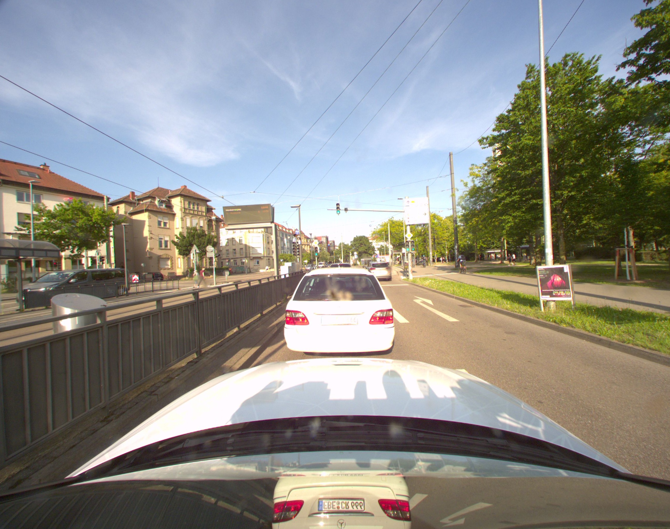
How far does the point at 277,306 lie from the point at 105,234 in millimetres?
35934

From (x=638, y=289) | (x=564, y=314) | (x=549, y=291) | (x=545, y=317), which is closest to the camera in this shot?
(x=564, y=314)

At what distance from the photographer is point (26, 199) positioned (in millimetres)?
31618

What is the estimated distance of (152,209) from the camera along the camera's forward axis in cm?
4413

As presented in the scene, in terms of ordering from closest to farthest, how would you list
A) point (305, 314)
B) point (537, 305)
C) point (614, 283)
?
point (305, 314) → point (537, 305) → point (614, 283)

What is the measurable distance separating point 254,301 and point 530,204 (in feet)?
53.0

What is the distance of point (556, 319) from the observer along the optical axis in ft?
18.4

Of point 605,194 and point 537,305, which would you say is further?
point 605,194

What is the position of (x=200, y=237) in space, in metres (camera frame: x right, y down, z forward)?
(-23.26, -4.25, 41.83)

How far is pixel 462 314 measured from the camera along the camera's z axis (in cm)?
717

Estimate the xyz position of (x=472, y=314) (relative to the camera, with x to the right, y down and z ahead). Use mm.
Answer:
(3791, 1455, 7183)

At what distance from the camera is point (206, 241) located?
41470 millimetres

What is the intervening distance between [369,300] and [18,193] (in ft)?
163

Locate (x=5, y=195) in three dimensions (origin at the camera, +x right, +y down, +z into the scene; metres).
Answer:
(-39.99, -7.99, 29.99)

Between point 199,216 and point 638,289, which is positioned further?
point 199,216

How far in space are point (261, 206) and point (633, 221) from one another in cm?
1710

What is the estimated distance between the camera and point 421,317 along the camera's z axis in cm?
696

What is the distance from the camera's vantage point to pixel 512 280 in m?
13.3

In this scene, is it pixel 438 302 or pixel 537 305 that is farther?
pixel 438 302

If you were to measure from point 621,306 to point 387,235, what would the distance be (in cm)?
6518

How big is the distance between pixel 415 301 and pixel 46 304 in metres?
16.8

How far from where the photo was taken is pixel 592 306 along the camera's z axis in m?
6.38

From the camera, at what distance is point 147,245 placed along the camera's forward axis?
43.8 metres
